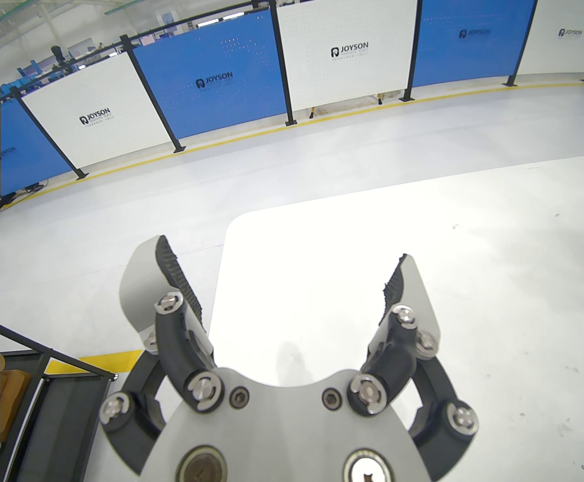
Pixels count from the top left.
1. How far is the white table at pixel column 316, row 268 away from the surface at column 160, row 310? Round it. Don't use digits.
twenty-seven centimetres
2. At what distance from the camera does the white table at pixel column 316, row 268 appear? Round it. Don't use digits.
thirty-three centimetres
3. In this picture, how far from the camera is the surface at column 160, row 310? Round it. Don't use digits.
nine centimetres
